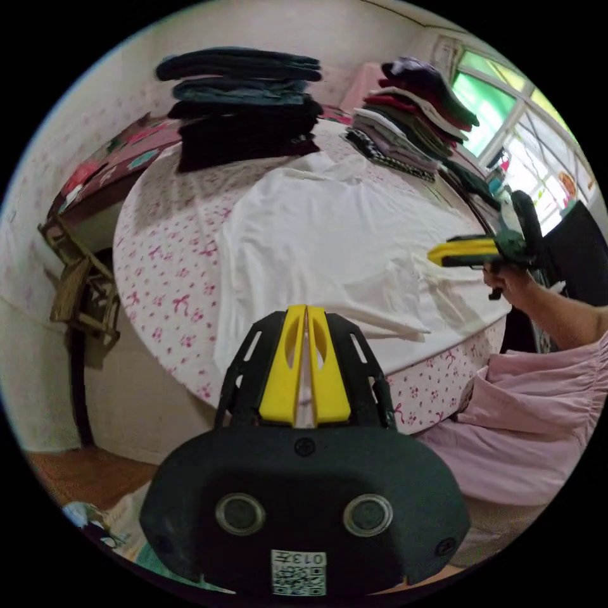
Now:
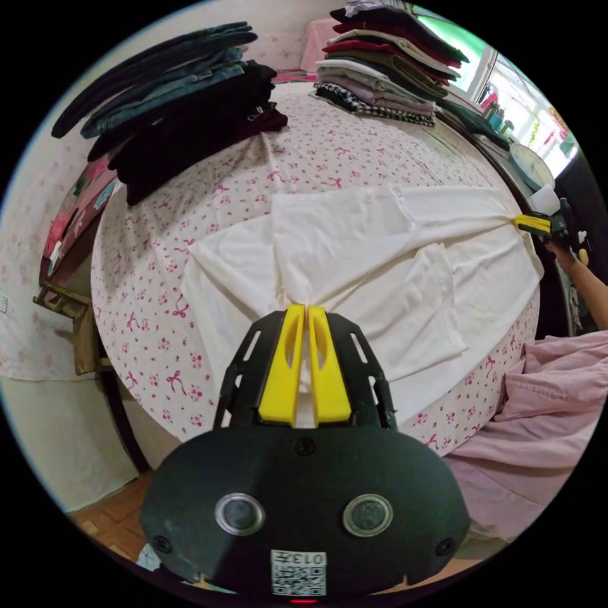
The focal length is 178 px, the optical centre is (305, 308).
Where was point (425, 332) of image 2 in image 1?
[392, 312]
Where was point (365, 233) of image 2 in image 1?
[357, 239]
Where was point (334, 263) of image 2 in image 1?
[331, 250]
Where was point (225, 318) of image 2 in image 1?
[245, 263]
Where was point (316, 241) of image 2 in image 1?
[322, 234]
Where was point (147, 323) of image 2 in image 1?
[172, 257]
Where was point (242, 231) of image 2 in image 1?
[271, 214]
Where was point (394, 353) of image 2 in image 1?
[366, 318]
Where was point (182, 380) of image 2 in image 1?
[188, 303]
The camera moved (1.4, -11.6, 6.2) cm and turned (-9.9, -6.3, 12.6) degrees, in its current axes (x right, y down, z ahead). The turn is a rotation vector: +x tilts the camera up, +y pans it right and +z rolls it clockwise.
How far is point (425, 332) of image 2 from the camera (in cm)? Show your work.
In image 1: (392, 312)
Lens distortion: too large to triangulate
Estimated depth: about 21.8 cm
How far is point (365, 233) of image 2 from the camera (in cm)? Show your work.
In image 1: (357, 239)
Lens distortion: too large to triangulate
Estimated depth: about 24.7 cm
